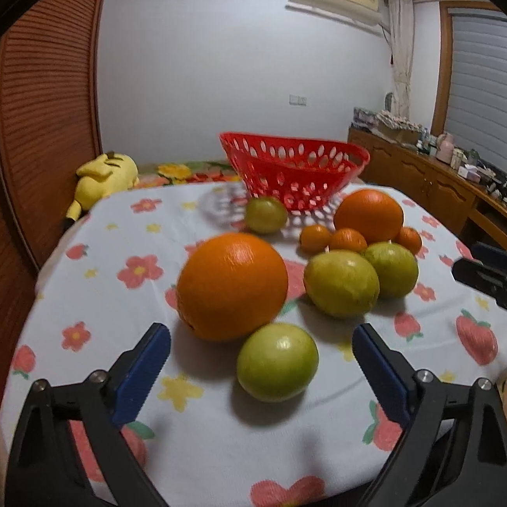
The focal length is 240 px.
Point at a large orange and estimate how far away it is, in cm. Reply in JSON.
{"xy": [233, 284], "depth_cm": 14.7}
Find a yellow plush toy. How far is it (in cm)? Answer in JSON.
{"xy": [112, 173], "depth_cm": 81.6}
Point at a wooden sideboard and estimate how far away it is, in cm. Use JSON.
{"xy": [463, 204], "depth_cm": 104.5}
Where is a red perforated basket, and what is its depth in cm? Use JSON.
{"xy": [302, 173], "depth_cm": 28.3}
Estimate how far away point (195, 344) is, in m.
0.18
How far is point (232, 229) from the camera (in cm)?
32.0
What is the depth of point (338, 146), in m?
0.42
